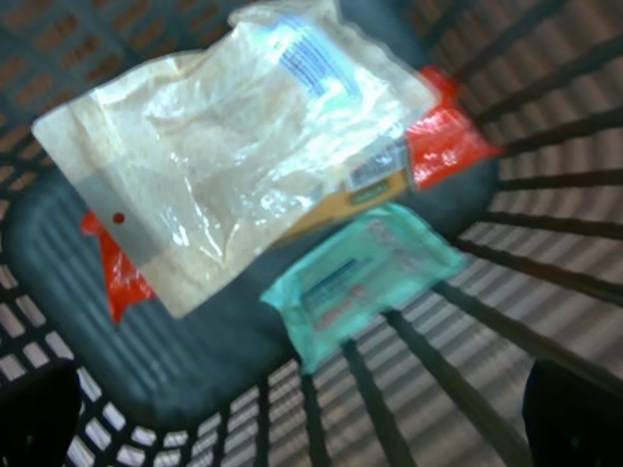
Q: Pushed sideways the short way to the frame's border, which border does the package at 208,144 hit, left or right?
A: left
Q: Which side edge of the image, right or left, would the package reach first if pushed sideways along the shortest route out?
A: left
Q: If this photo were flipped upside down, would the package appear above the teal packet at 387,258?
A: no
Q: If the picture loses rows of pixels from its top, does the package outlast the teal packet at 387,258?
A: no
